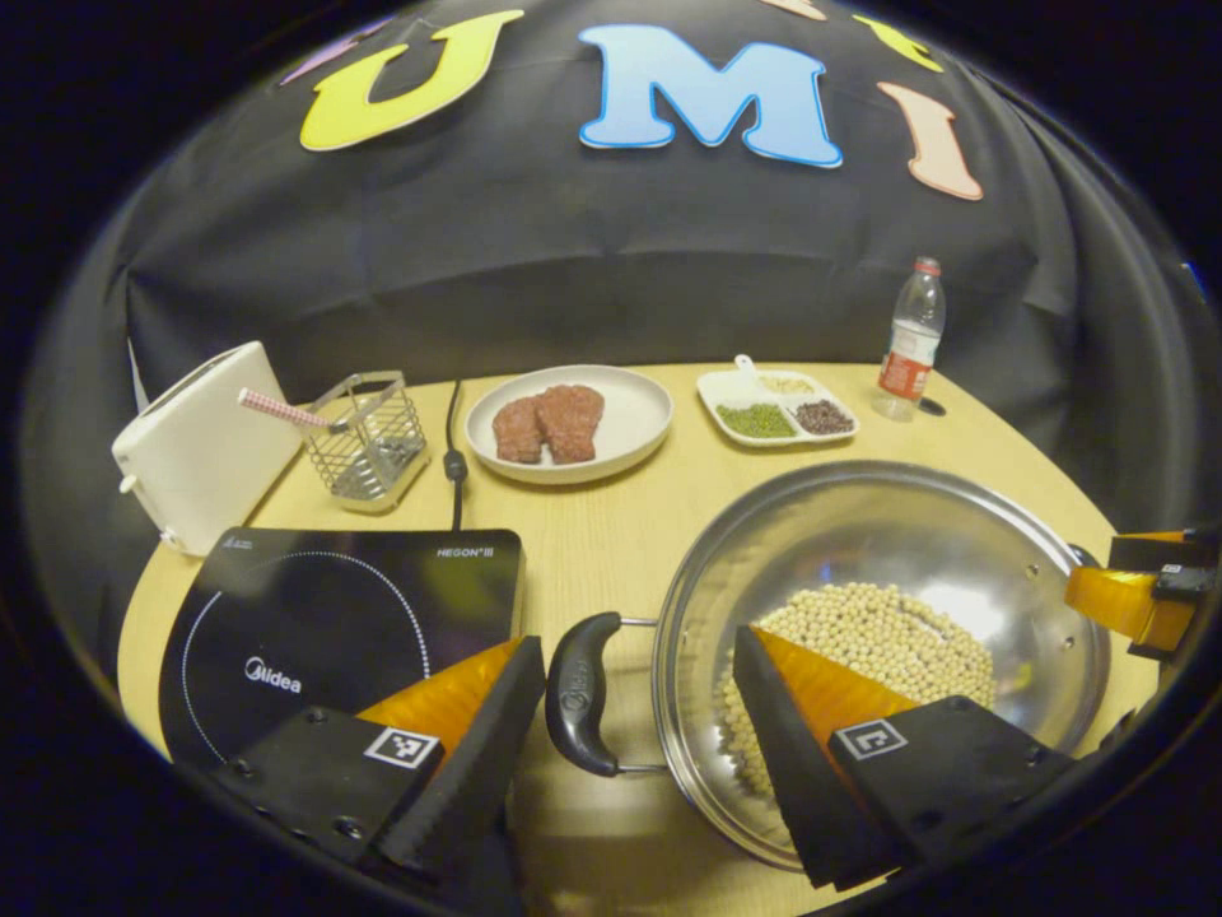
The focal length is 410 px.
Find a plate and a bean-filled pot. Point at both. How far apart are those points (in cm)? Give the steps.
Plate: at (634, 424), depth ~ 38.1 cm
Bean-filled pot: at (895, 524), depth ~ 20.9 cm
Gap across the image ~ 17.8 cm
Depth gap = 38.1 - 20.9 = 17.2 cm
Total distance = sqrt(gap across the image**2 + depth gap**2) = sqrt(17.8**2 + 17.2**2) = 24.8 cm
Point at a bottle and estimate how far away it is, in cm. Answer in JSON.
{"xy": [917, 313], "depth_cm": 32.0}
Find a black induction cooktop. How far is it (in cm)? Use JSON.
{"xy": [329, 615], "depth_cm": 15.9}
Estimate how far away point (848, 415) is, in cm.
36.9
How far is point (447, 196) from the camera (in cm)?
34.9
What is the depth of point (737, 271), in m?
0.432
